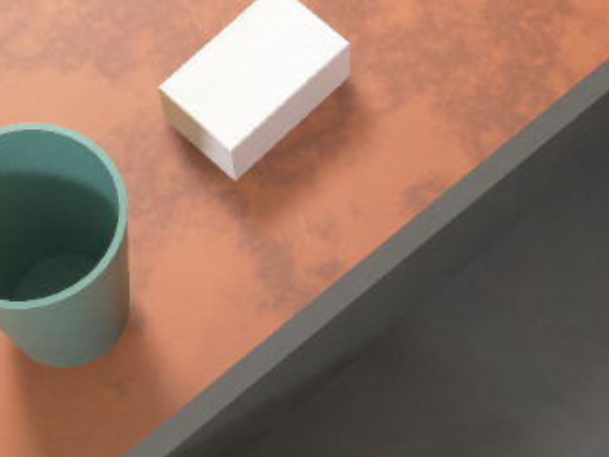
Query: Estimate the true distance between the cup located at (36, 239) and the spot at (121, 369).
A) 4 cm B) 10 cm C) 7 cm D) 3 cm
Result: C
Query: What's the camera depth reading for the box located at (256, 82)?
A) 46 cm B) 68 cm
Result: B
Query: The spot at (358, 84) — depth?
A) 12 cm B) 22 cm C) 71 cm D) 40 cm
Result: C
Query: From where this photo was taken, how far away is the cup located at (36, 239)?
A) 275 cm B) 171 cm C) 106 cm D) 66 cm
Result: D
Query: Need depth of the spot at (121, 369) from the camera.
A) 42 cm B) 17 cm C) 66 cm D) 27 cm
Result: C
Query: How much distance separates the camera from the spot at (441, 280)?
A) 42 cm B) 66 cm C) 103 cm
Result: B
Query: camera to the spot at (274, 124) distance pls
A) 137 cm B) 17 cm C) 34 cm D) 68 cm
Result: D
Query: Estimate the camera's range to the spot at (119, 435).
A) 103 cm B) 64 cm
Result: B
